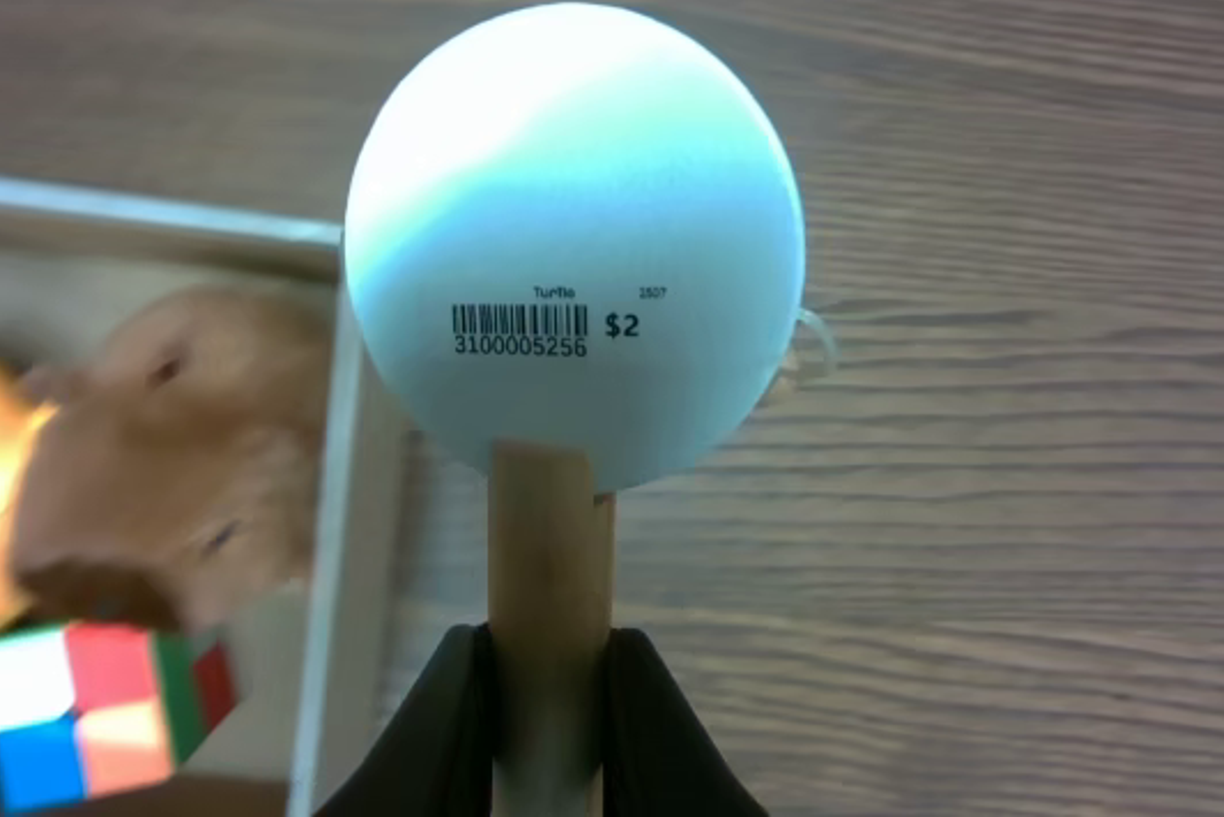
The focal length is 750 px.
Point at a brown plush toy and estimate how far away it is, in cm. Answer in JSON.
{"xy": [166, 502], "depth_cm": 16.4}
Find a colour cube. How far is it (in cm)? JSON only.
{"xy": [104, 693], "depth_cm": 21.8}
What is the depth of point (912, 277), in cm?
27.7
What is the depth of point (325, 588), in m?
0.169
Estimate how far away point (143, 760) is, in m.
0.220
